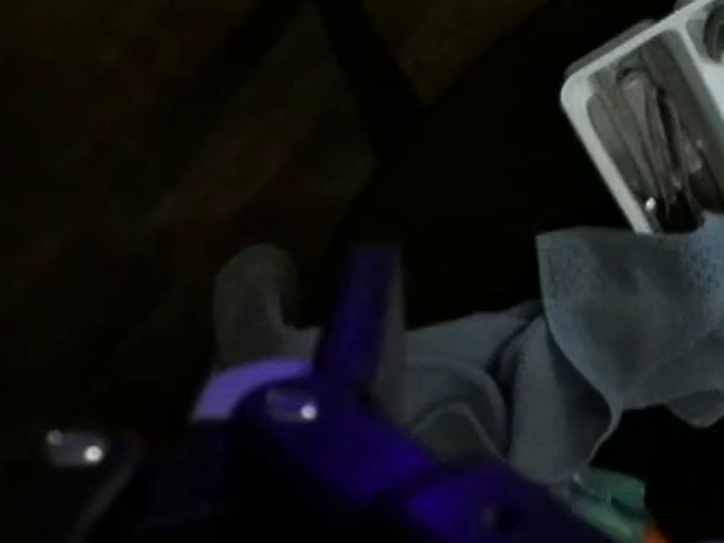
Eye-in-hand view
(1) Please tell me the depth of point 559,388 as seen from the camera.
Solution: around 35 in
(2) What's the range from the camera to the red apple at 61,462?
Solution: not visible
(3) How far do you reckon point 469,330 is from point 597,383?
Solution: around 5 in
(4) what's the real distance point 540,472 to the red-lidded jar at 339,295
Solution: red-lidded jar not visible
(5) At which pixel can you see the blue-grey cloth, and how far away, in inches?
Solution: 645,315, 34 in
